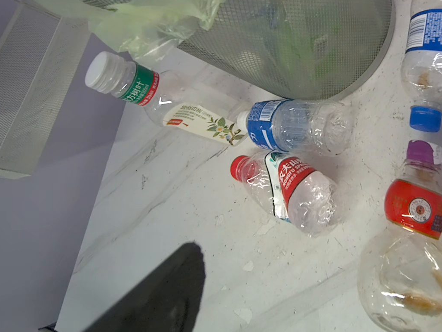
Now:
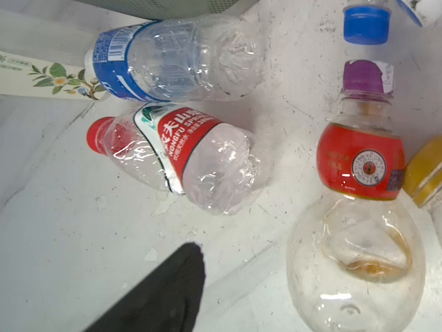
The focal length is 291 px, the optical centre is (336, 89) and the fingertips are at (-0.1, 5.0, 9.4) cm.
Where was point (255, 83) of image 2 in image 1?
[344, 148]
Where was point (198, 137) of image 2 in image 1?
[302, 177]
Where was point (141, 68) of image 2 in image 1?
[279, 127]
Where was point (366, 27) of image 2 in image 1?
[425, 120]
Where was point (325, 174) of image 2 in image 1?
[389, 211]
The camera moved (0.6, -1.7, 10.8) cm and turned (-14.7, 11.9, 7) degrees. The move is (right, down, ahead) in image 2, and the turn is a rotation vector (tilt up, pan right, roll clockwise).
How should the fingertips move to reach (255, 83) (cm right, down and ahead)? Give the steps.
Match in image 1: (344, 148)
Lens distortion: small
Corrected for the turn = (344, 148) rotated by (14.7, -11.9, -7) degrees = (286, 75)
Disparity in x = 286 − 255 = 31 px
Pixels from centre = 286 − 336 = -50 px
Depth = (focal length × move right − pixels from centre × move ahead) ÷ disparity = (291 × 0.6 − (-50) × 10.8) ÷ 31 = (174.6 − (-540)) ÷ 31 = 714.6 ÷ 31 = 23.1 cm
Right of the camera = (x − centre x) × depth ÷ focal length = (255 − 336) × 23.1 ÷ 291 = -6.4 cm
Down from the camera = (y − centre y) × depth ÷ focal length = (83 − 89) × 23.1 ÷ 291 = -0.5 cm
Offset = (right, down, depth) − fingertips = (-6.4, -0.5, 23.1) − (-0.1, 5.0, 9.4) = (-6.3, -5.5, 13.7) cm
Between the fingers? no
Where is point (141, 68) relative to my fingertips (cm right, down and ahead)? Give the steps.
Match in image 1: (279, 127)
Lens distortion: small
Corrected for the turn = (279, 127) rotated by (14.7, -11.9, -7) degrees = (214, 63)
Disparity in x = 214 − 141 = 73 px
Pixels from centre = 214 − 336 = -122 px
Depth = (focal length × move right − pixels from centre × move ahead) ÷ disparity = (291 × 0.6 − (-122) × 10.8) ÷ 73 = (174.6 − (-1317.6)) ÷ 73 = 1492.2 ÷ 73 = 20.4 cm
Right of the camera = (x − centre x) × depth ÷ focal length = (141 − 336) × 20.4 ÷ 291 = -13.7 cm
Down from the camera = (y − centre y) × depth ÷ focal length = (68 − 89) × 20.4 ÷ 291 = -1.5 cm
Offset = (right, down, depth) − fingertips = (-13.7, -1.5, 20.4) − (-0.1, 5.0, 9.4) = (-13.6, -6.5, 11.0) cm
Between the fingers? no
